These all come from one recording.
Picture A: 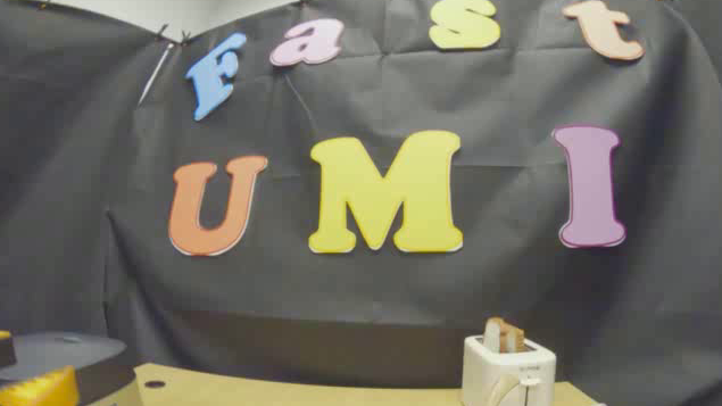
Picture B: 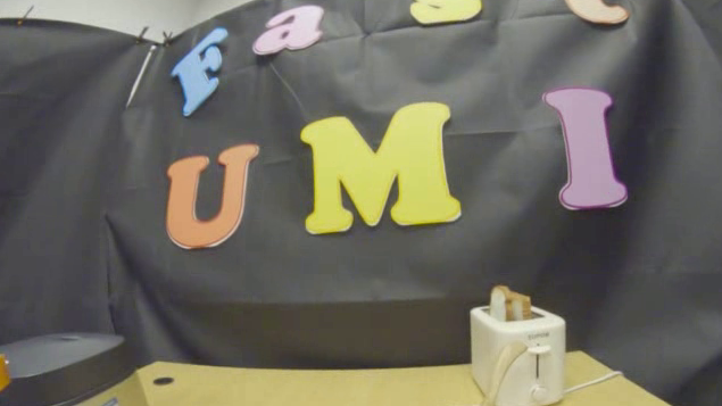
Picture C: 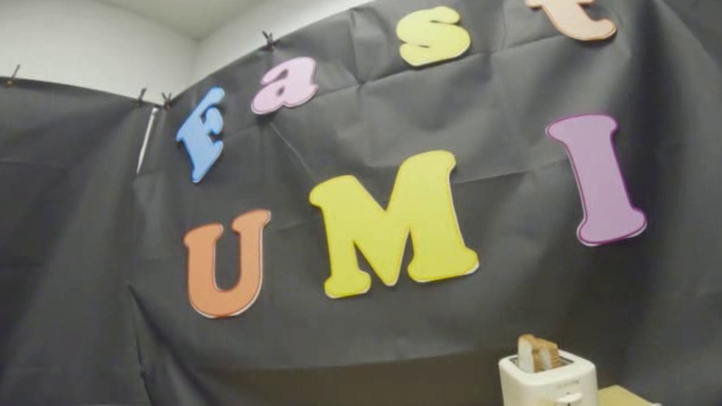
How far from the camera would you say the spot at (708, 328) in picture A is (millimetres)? 538
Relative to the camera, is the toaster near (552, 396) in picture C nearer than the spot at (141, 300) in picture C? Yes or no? Yes.
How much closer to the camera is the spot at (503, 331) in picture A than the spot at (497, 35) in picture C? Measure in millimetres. 257
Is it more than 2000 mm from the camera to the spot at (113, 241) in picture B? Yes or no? No.
